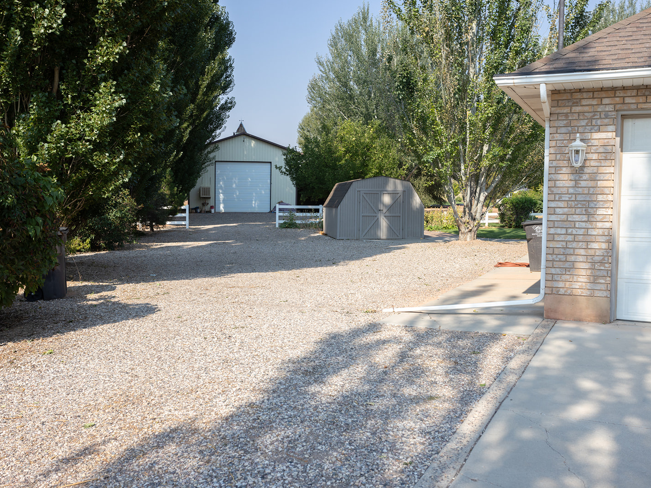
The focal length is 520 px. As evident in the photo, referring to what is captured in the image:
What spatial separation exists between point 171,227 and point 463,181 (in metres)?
13.4

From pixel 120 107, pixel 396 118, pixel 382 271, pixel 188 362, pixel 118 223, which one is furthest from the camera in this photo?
pixel 396 118

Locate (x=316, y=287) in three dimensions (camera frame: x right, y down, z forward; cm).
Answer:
(-16, 78, 928)

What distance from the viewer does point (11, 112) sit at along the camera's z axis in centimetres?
864

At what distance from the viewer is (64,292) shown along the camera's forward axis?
312 inches

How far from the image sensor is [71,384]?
168 inches

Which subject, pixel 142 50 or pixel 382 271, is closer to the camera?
pixel 142 50

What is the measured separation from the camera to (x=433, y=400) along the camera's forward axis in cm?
394

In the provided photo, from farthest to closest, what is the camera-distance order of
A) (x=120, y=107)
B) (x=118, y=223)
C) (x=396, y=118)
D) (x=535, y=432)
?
(x=396, y=118), (x=118, y=223), (x=120, y=107), (x=535, y=432)

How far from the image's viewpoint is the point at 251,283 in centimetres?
959

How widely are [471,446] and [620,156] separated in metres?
4.31

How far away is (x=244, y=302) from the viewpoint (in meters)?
7.81

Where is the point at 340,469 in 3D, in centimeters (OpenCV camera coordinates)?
(8, 125, 291)

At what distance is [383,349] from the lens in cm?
531

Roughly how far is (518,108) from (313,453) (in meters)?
15.9

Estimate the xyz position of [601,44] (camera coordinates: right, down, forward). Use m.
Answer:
(3.18, -2.31, 6.07)

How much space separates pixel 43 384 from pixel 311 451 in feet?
8.30

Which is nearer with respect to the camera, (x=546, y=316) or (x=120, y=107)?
(x=546, y=316)

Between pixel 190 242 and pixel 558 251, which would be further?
pixel 190 242

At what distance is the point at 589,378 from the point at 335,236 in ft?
51.4

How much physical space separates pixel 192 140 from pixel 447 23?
14.2m

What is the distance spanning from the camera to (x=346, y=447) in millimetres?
3173

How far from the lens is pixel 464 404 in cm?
386
